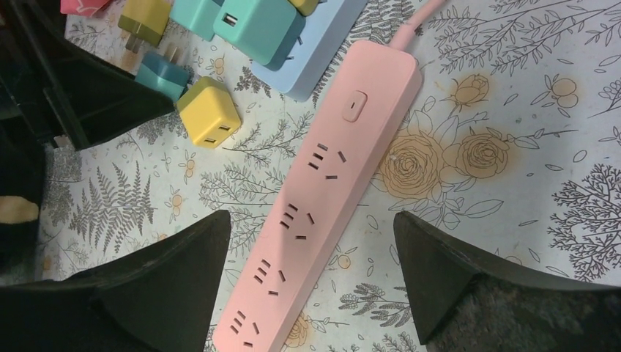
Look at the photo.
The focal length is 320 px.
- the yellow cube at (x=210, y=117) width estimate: 0.043 meters
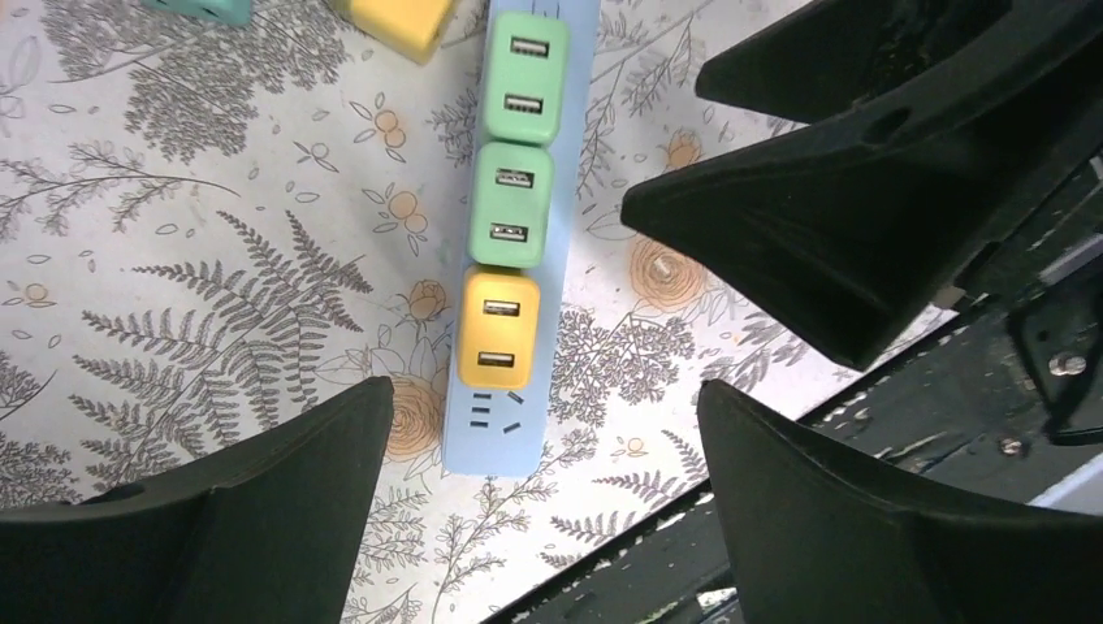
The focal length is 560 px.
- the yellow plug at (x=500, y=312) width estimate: 0.026 meters
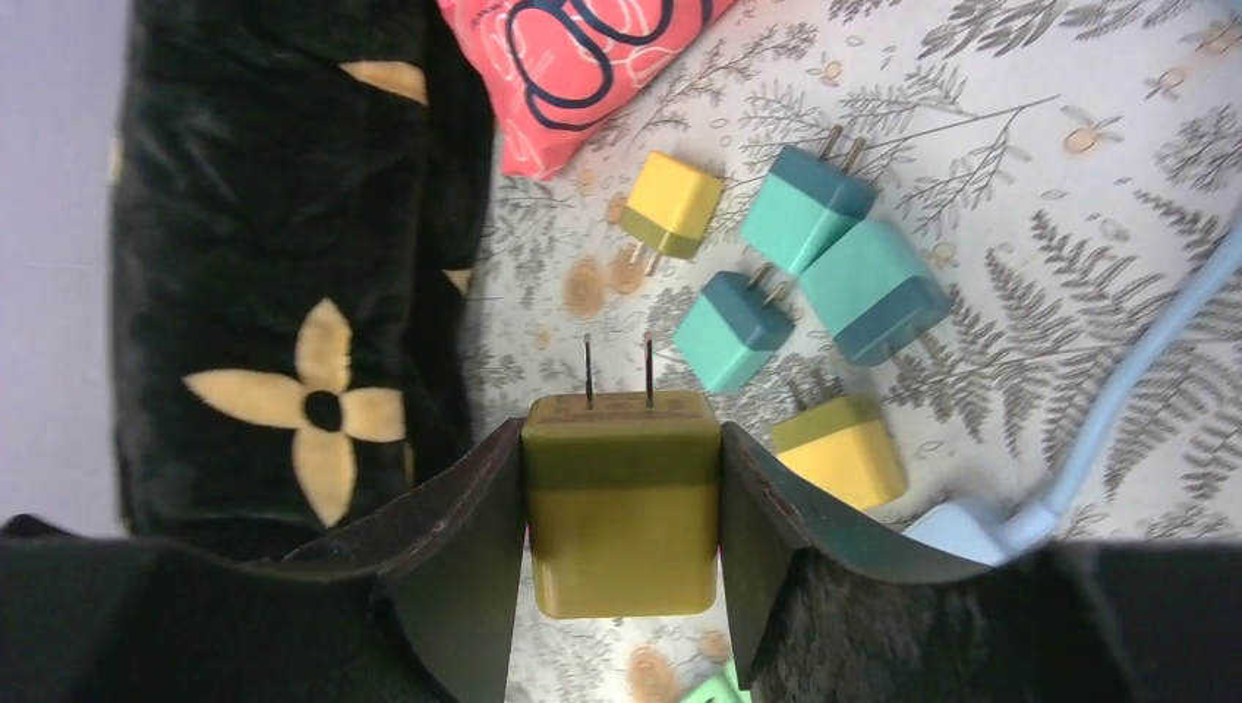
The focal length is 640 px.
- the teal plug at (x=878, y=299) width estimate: 0.043 meters
